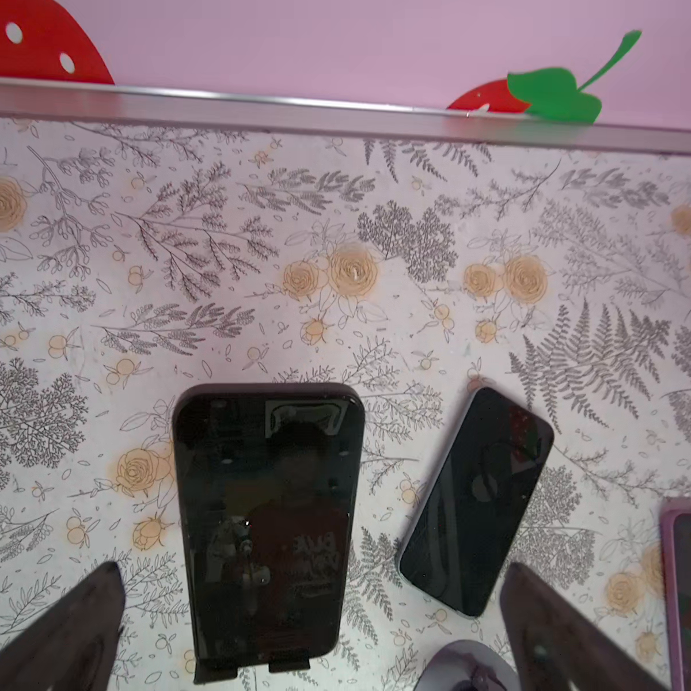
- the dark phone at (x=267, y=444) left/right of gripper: Left.
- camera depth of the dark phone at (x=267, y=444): 141 mm.
